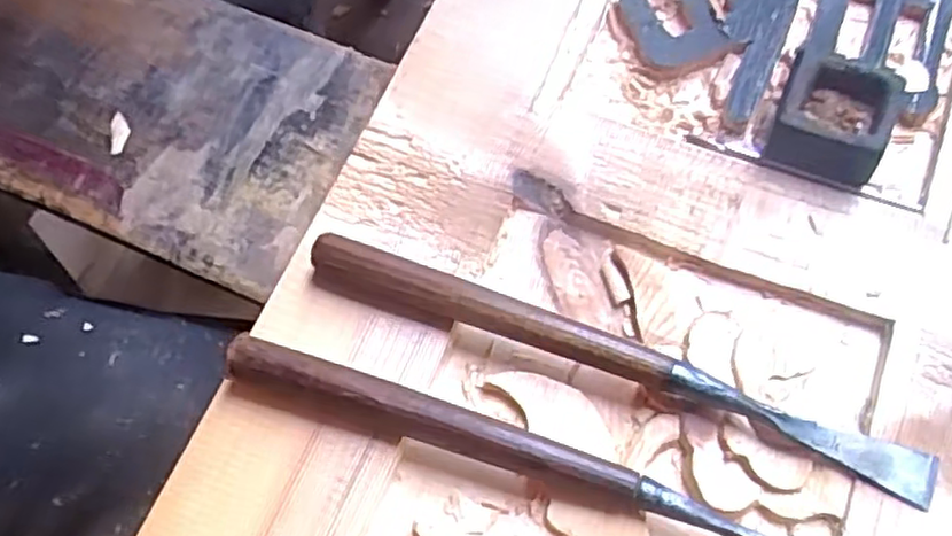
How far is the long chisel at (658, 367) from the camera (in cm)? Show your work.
Edge pixels: (313, 251), (936, 484)
Actual span ≈ 26.1 cm
Span in the image = √((936 − 313)² + (484 − 251)²) = 665 px
Focal length ≈ 770 px
Distance = focal length × actual span ÷ span in the image = 770 × 26.1 ÷ 665 = 30.2 cm
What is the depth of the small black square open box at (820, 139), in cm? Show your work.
Edge pixels: (853, 60), (813, 179)
Actual span ≈ 5.5 cm
Span in the image = √((853 − 813)² + (179 − 60)²) = 126 px
Distance = focal length × actual span ÷ span in the image = 770 × 5.5 ÷ 126 = 33.6 cm
